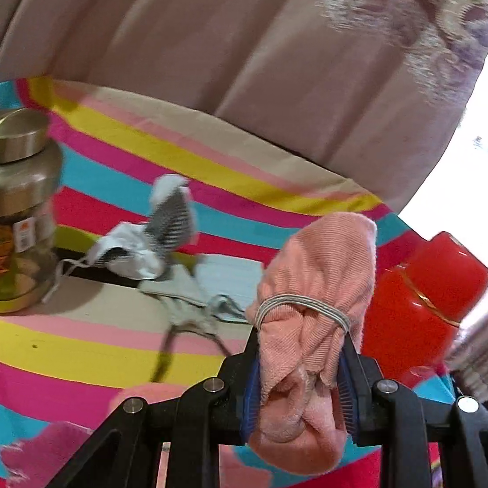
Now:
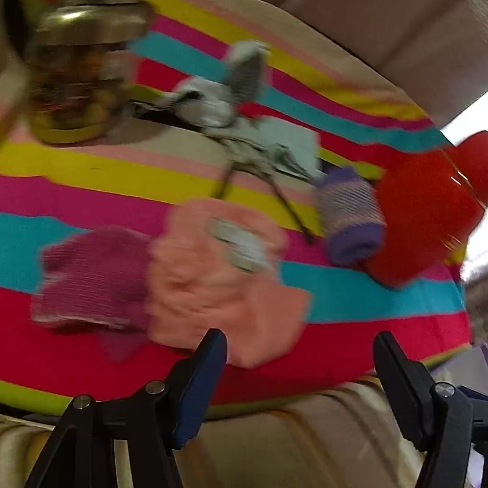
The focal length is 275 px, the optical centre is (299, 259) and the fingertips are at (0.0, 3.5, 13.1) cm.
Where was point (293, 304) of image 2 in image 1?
out of view
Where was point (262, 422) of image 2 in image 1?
out of view
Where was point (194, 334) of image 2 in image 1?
out of view
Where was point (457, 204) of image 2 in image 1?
[424, 330]
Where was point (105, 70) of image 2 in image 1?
[19, 243]
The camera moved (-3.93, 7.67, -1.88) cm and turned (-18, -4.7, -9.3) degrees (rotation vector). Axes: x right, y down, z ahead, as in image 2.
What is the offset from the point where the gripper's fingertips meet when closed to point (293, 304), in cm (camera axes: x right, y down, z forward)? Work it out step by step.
Match in image 1: out of view, so can't triangulate
Depth ≈ 22.3 cm
Right of the camera = (x - centre x) × depth / focal length = (293 - 299) × 22.3 / 275 = -0.5 cm
Down from the camera = (y - centre y) × depth / focal length = (304 - 259) × 22.3 / 275 = 3.6 cm
From the fingertips = (right, down, depth) - fingertips = (-0.5, 3.6, 22.3) - (0.0, 3.5, 13.1) = (-0.5, 0.1, 9.2) cm
Between the fingers? no
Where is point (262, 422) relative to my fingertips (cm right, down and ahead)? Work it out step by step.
Match in image 1: out of view, so can't triangulate
Depth ≈ 14.7 cm
Right of the camera ≈ -2.2 cm
Down from the camera ≈ 10.1 cm
From the fingertips = (right, down, depth) - fingertips = (-2.2, 10.1, 14.7) - (0.0, 3.5, 13.1) = (-2.2, 6.6, 1.6) cm
Between the fingers? no
